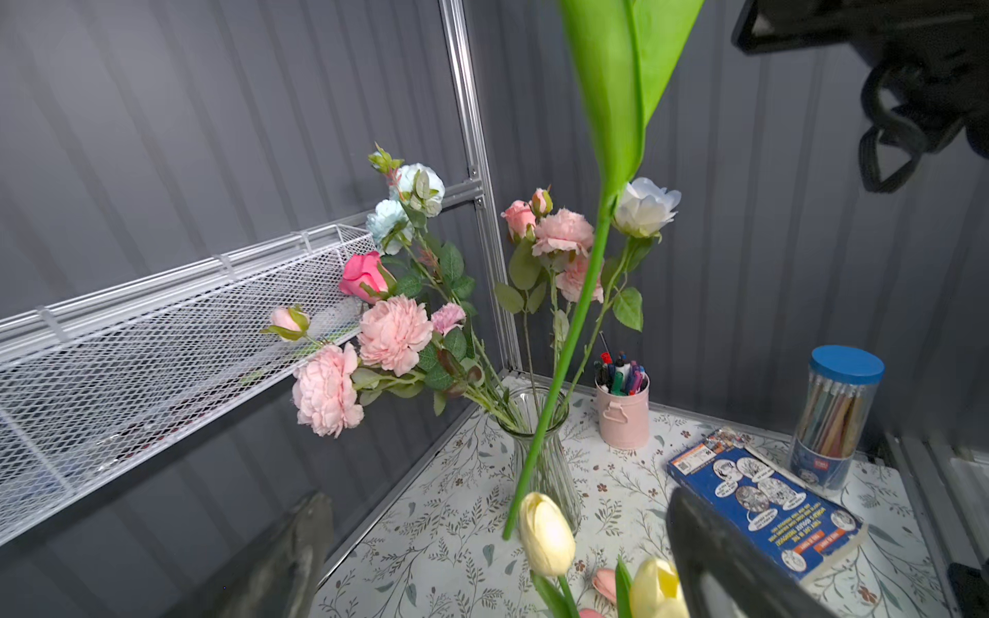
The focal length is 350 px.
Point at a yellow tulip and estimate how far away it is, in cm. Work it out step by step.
Pixel: (544, 531)
Edges: (522, 542), (568, 526)
Size in pixels = √((568 - 522)² + (542 - 526)²) = 49 px
True size ≈ 3.0 cm
Distance = focal length × true size / size in pixels = 350 × 3.0 / 49 = 21.4 cm
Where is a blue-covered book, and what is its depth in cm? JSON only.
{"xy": [801, 529], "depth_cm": 44.7}
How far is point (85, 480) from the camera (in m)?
0.265
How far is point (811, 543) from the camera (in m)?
0.432
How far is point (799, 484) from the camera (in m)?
0.490
